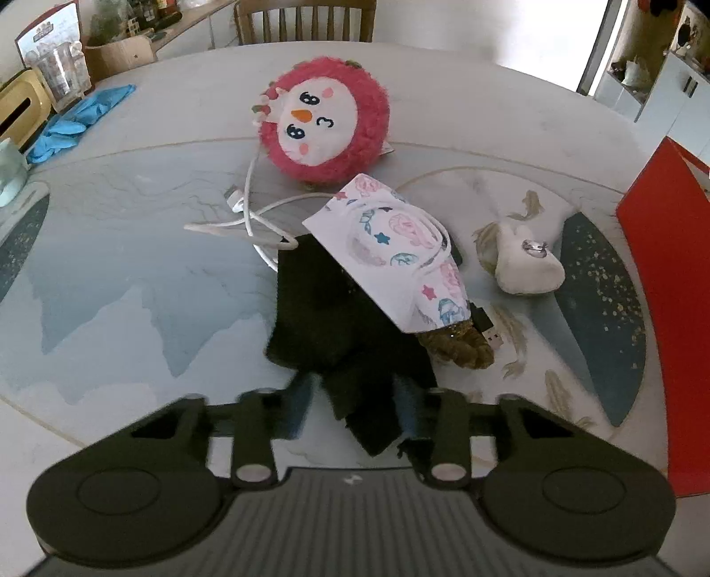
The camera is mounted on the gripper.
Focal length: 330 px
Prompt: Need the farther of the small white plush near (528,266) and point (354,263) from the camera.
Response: The small white plush near (528,266)

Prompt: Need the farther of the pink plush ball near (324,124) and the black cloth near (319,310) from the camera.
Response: The pink plush ball

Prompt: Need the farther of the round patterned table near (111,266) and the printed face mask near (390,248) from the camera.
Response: The round patterned table

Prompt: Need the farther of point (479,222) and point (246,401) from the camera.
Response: Point (479,222)

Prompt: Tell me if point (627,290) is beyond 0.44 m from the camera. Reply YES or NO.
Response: NO

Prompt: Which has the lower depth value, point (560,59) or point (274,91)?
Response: Point (274,91)

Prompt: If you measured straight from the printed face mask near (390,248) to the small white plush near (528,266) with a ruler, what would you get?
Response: Around 0.092 m

